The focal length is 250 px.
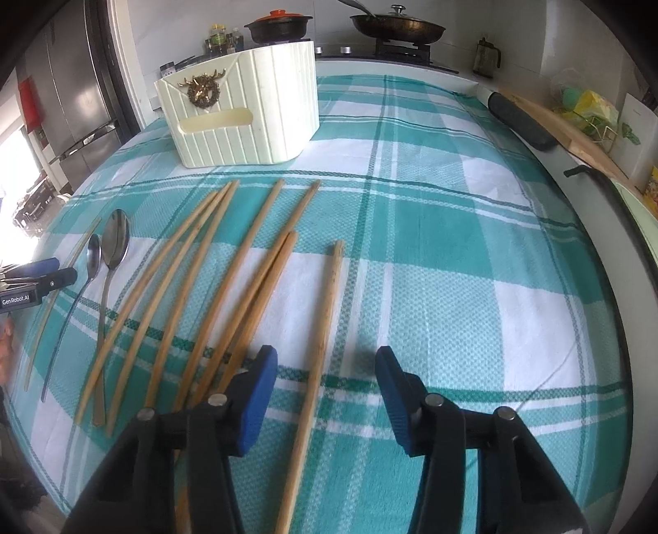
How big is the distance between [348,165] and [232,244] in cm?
13.0

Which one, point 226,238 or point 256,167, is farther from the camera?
point 256,167

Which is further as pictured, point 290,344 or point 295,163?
point 295,163

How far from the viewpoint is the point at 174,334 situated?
13.1 cm

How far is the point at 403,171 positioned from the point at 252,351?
0.644ft

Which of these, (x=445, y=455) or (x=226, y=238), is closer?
(x=445, y=455)

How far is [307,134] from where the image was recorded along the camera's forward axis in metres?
0.242

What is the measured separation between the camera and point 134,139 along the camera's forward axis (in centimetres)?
40.3

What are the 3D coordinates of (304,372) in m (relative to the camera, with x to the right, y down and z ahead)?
(-0.011, 0.043, 0.119)

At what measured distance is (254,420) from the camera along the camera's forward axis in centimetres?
7.6

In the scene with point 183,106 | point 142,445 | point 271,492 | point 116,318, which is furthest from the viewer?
point 183,106

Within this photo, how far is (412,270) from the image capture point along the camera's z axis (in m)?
0.148

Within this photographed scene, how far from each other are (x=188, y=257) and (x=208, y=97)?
0.502 ft

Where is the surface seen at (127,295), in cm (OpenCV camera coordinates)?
(-15.1, 0.8, 14.9)

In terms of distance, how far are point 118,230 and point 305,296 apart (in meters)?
0.189

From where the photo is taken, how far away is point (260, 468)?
0.302ft

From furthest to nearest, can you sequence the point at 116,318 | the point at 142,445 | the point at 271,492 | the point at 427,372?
the point at 116,318
the point at 427,372
the point at 271,492
the point at 142,445

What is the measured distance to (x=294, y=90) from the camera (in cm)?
18.3

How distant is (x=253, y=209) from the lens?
18.9cm

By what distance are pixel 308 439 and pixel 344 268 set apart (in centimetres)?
9.8

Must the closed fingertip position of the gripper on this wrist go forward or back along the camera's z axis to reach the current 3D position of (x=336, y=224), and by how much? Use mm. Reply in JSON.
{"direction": "forward", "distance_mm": 44}

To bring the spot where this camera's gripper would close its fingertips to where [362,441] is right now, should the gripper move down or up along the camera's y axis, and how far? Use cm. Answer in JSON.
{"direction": "down", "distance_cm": 3.5}

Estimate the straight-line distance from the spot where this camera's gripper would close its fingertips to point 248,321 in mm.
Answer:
47

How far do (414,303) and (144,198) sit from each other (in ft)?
0.958

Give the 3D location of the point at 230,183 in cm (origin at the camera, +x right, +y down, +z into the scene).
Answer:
(-8.8, -9.3, 21.0)

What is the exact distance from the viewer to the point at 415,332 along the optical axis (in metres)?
0.126

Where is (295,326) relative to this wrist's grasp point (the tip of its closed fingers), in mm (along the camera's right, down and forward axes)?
(-17, -14, 4)
